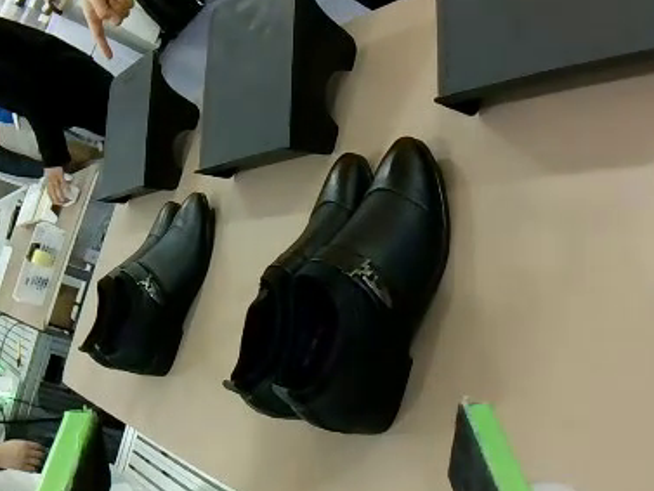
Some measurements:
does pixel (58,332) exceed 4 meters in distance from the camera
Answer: no
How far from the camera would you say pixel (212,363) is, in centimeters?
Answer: 76.3 centimeters
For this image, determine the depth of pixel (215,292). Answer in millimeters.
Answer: 813 millimeters
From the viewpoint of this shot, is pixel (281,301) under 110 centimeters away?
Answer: yes
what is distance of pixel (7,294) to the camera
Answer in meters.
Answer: 2.291 meters
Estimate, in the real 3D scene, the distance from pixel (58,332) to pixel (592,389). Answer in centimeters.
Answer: 194.1 centimeters
